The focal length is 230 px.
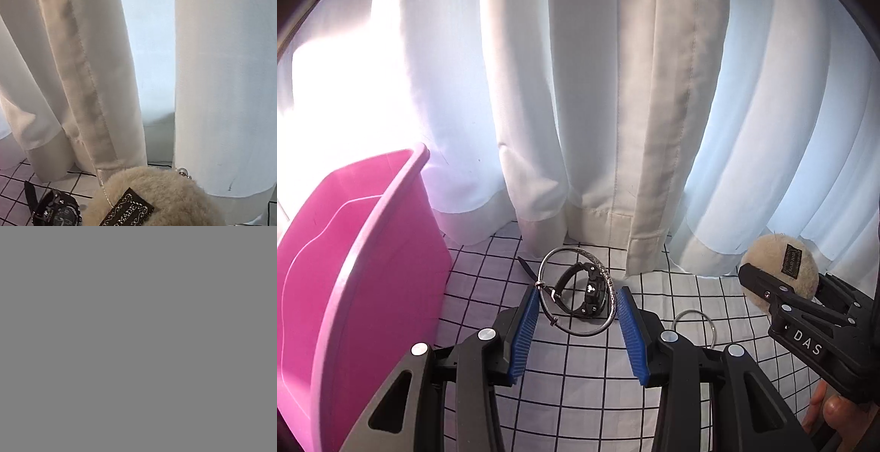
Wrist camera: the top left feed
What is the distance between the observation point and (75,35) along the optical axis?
184mm

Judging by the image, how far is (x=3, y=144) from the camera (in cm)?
37.1

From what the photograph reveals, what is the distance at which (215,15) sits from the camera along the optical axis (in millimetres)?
125

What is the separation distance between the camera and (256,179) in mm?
197

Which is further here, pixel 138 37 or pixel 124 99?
pixel 138 37

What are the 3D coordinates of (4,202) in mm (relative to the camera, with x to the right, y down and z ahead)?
(-232, 138, 323)

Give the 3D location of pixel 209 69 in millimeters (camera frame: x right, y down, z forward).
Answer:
(47, -31, 151)

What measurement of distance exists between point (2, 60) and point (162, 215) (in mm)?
272

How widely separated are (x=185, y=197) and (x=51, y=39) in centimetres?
18.2

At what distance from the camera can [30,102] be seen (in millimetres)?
290

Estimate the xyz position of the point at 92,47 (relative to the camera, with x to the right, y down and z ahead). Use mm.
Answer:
(-39, -56, 190)

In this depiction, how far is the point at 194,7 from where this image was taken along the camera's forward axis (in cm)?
13.1

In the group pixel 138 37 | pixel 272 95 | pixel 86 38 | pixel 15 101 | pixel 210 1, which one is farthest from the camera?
pixel 15 101

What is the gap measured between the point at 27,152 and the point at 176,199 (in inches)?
12.25

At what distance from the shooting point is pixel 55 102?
290 millimetres

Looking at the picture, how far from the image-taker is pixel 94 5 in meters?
0.170

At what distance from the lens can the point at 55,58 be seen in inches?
8.05

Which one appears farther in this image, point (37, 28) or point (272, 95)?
point (37, 28)

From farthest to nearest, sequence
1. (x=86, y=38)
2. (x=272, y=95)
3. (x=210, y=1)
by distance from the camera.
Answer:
(x=86, y=38), (x=272, y=95), (x=210, y=1)

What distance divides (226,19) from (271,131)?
9.5 cm

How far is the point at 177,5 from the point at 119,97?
10.4cm

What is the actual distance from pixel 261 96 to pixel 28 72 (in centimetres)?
26.2

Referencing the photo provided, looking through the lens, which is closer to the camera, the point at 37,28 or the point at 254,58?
the point at 254,58
